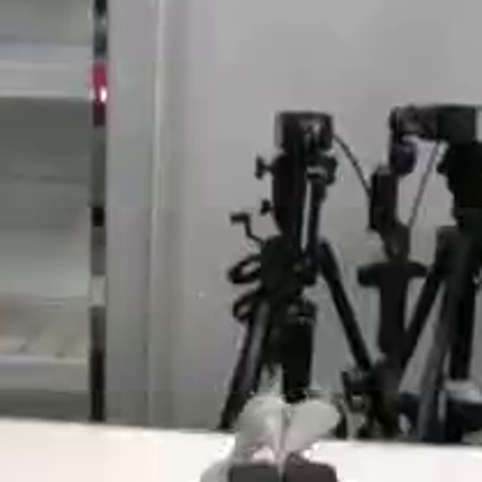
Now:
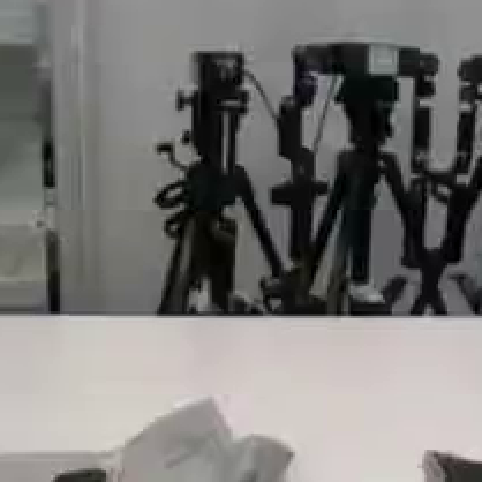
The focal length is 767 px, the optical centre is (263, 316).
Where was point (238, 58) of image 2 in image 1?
[326, 121]
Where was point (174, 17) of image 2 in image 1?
[262, 79]
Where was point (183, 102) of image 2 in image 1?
[263, 168]
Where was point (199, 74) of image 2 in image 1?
[283, 138]
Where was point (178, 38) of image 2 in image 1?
[266, 99]
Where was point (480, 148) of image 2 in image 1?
out of view
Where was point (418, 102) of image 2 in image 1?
out of view
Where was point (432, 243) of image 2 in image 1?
out of view
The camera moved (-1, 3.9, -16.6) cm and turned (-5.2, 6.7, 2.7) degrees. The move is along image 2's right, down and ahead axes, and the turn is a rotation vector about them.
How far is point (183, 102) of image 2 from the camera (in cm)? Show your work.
Same point in image 1: (263, 168)
Lens distortion: small
With the camera's turn undone = (263, 168) rotated by (5.2, -6.7, -2.7) degrees = (163, 95)
Shift in x = 163 − 183 = -20 px
Pixels from centre = 163 − 263 = -100 px
Depth = (focal length × move right − pixels from centre × move ahead) ÷ shift = (767 × (-1) − (-100) × (-16.6)) ÷ (-20) = (-767 − 1660) ÷ (-20) = -2427 ÷ (-20) = 121.3 cm
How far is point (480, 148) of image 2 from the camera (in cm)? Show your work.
Same point in image 1: out of view, so can't triangulate
Estimated depth ≈ 148.6 cm
